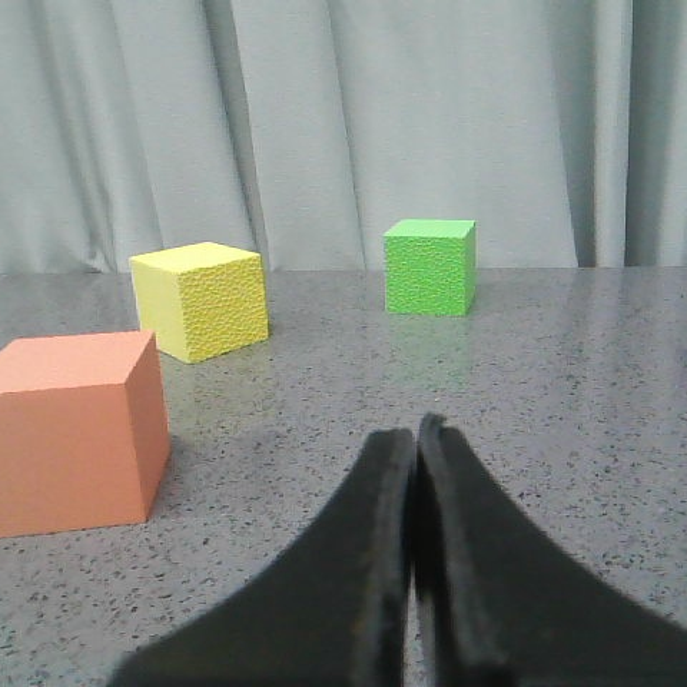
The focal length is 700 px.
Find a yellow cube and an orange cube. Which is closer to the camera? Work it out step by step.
Yellow cube: pixel (201, 299), depth: about 44.0 cm
Orange cube: pixel (62, 431), depth: about 26.8 cm
Comparison: 26.8 < 44.0
Answer: orange cube
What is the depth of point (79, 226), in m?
0.659
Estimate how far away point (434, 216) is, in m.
0.641
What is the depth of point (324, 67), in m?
0.590
